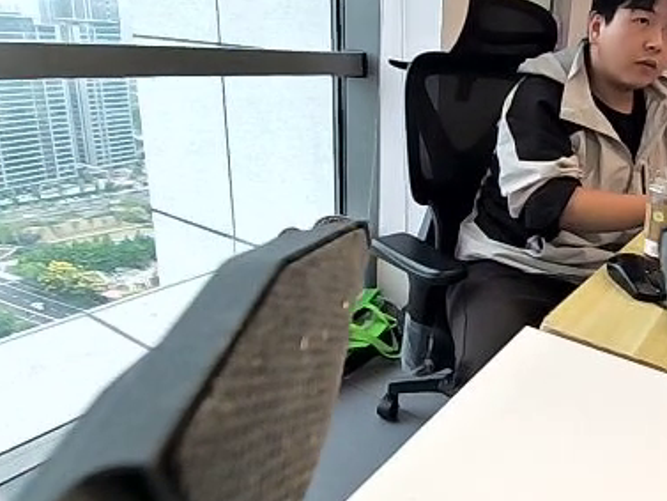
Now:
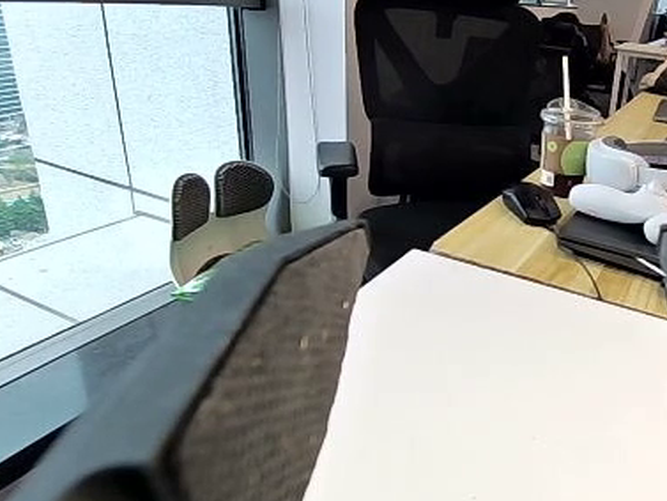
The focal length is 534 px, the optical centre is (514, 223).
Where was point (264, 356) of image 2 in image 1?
on the gripper
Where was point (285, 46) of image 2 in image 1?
[383, 110]
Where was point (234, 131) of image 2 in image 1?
[331, 189]
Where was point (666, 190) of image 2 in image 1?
out of view
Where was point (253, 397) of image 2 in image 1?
on the gripper
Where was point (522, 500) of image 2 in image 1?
out of view
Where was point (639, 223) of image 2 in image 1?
out of view
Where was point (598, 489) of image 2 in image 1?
out of view
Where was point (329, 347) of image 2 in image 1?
on the gripper
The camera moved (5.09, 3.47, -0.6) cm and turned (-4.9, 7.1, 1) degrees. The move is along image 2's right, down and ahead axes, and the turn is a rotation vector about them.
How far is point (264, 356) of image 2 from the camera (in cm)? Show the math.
In image 1: it moves with the camera, so can't triangulate
Depth by eye ≈ 6.6 cm
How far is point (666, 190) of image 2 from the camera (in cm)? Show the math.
In image 1: out of view, so can't triangulate
Depth by eye ≈ 63.7 cm
